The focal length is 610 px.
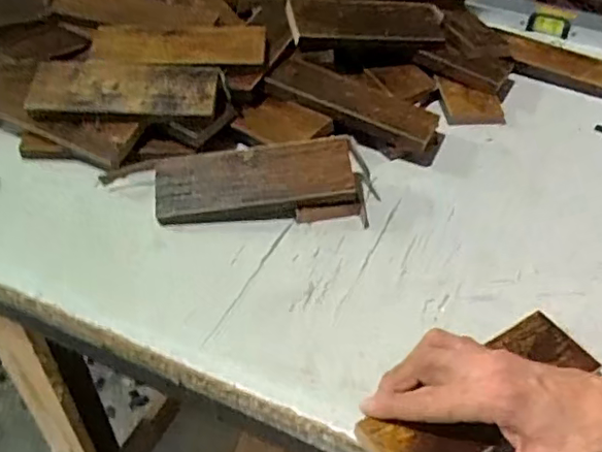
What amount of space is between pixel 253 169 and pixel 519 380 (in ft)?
0.953

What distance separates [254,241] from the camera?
20.50 inches

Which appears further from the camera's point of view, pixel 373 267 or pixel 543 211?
pixel 543 211

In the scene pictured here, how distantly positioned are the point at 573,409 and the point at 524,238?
0.731 ft

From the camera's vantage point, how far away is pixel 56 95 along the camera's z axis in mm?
589

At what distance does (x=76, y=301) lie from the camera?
1.564 ft

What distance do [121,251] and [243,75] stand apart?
0.712ft

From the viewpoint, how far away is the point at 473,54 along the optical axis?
2.281 feet

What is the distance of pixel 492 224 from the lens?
556mm

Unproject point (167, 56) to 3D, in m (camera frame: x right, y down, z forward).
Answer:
(-0.140, -0.177, 0.636)

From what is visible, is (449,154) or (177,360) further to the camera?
(449,154)

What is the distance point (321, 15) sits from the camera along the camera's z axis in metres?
0.671

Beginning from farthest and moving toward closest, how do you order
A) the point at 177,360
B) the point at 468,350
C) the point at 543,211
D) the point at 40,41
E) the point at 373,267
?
the point at 40,41 → the point at 543,211 → the point at 373,267 → the point at 177,360 → the point at 468,350

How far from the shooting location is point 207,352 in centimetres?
44.8

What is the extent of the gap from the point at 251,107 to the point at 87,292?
0.243 meters

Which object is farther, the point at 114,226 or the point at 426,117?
the point at 426,117

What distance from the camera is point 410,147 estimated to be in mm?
601

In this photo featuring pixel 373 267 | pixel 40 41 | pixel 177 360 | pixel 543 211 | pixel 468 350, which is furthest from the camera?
pixel 40 41

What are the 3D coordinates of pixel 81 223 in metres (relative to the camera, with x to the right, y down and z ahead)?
(-0.198, -0.002, 0.550)

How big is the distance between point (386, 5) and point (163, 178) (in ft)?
1.204

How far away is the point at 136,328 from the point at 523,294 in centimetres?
30.7

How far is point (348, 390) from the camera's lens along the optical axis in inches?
16.76

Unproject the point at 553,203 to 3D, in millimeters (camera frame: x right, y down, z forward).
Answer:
(243, -21, 585)
